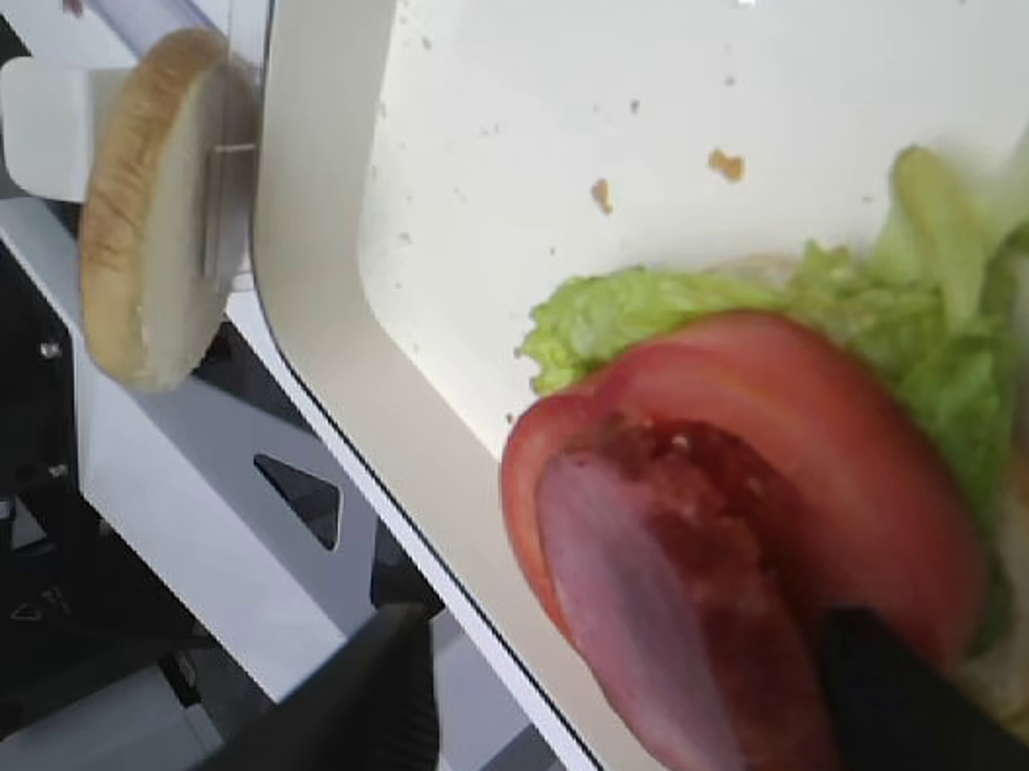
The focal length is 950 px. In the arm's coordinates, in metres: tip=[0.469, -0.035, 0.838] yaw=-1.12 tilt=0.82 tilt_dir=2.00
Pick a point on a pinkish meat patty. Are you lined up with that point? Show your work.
Pinkish meat patty: at (686, 604)
Where the gripper would land if it went straight down: (656, 665)
Error right in the picture ≈ 0.007 m
Error up in the picture ≈ 0.013 m
Picture right, in the arm's axes = (cos(yaw), sin(yaw)) = (cos(-1.12), sin(-1.12)) = (0.436, -0.900)
Picture up, in the arm's axes = (-sin(yaw), cos(yaw)) = (0.900, 0.436)
Move = error right × picture right + error up × picture up = 0.007 × (0.436, -0.900) + 0.013 × (0.900, 0.436) = (0.015, -0.001) m
New position = tip + move = (0.469, -0.035) + (0.015, -0.001) = (0.484, -0.036) m
Length of the move = √(0.015² + (-0.001)²) = 0.015 m
Lined up (within 0.02 m)? 0.015 < 0.02, so yes
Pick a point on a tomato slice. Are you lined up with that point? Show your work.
Tomato slice: at (860, 467)
Where the gripper would land if it went straight down: (656, 665)
Error right in the picture ≈ 0.015 m
Error up in the picture ≈ 0.026 m
Picture right, in the arm's axes = (cos(yaw), sin(yaw)) = (cos(-1.12), sin(-1.12)) = (0.436, -0.900)
Picture up, in the arm's axes = (-sin(yaw), cos(yaw)) = (0.900, 0.436)
Move = error right × picture right + error up × picture up = 0.015 × (0.436, -0.900) + 0.026 × (0.900, 0.436) = (0.030, -0.002) m
New position = tip + move = (0.469, -0.035) + (0.030, -0.002) = (0.499, -0.037) m
Length of the move = √(0.030² + (-0.002)²) = 0.030 m
Lined up (within 0.02 m)? 0.030 ≥ 0.02, so no
